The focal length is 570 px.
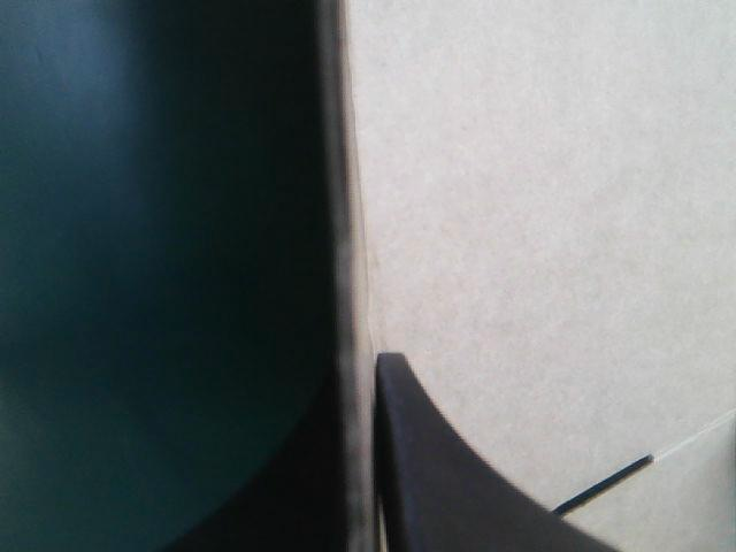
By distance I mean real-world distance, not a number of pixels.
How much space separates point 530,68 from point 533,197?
40 mm

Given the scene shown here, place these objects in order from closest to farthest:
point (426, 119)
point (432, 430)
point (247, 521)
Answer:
point (247, 521)
point (432, 430)
point (426, 119)

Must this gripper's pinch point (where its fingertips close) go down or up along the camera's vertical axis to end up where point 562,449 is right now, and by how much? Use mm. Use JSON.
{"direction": "down", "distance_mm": 44}

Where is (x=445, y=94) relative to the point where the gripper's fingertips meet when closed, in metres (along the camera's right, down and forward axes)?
(0.022, -0.076, 0.047)

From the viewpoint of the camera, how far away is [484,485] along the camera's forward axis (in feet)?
0.233

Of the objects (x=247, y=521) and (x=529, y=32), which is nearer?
(x=247, y=521)

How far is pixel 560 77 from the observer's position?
0.183 metres

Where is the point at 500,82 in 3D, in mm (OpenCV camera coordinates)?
(42, -50, 174)

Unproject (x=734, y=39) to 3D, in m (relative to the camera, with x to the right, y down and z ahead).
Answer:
(0.134, -0.075, 0.207)

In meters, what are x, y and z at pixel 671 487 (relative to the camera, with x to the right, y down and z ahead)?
(0.130, 0.101, 0.243)

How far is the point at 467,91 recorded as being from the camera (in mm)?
170

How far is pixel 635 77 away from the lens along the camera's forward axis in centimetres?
19.5

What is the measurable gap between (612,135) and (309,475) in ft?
0.549

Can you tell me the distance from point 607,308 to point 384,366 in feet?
0.422

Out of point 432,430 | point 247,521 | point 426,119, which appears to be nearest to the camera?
point 247,521

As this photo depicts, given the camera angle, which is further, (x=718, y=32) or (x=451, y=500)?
(x=718, y=32)

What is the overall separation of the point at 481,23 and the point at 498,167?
0.141 feet

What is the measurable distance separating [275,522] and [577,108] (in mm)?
167

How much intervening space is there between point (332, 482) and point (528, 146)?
0.456 ft

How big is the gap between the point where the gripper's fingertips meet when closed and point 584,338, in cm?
11.5

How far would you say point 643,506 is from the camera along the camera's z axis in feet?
0.783

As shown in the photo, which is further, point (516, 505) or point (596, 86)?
point (596, 86)

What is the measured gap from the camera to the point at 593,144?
0.637 ft

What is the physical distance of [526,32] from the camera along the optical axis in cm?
17.3

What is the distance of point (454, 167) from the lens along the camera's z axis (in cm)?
17.3

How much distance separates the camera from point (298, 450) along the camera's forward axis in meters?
0.082

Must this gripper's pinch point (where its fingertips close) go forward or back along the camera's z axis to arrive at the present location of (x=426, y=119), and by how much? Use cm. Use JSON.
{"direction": "forward", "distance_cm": 4.6}
